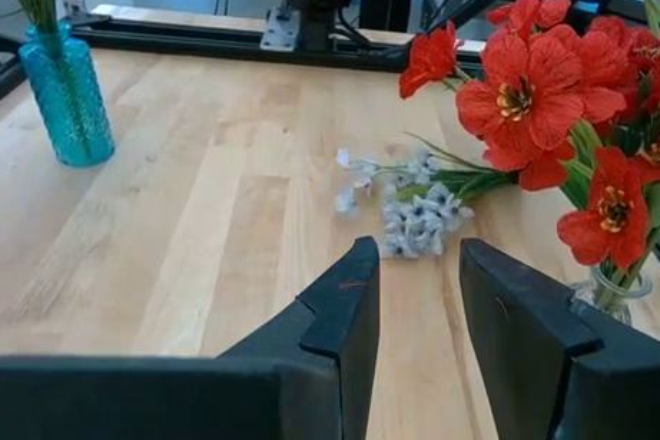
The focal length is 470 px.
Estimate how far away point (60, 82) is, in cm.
42.6
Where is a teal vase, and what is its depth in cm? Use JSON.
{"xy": [55, 58], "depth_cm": 41.7}
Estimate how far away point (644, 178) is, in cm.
17.5
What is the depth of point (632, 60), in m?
0.178
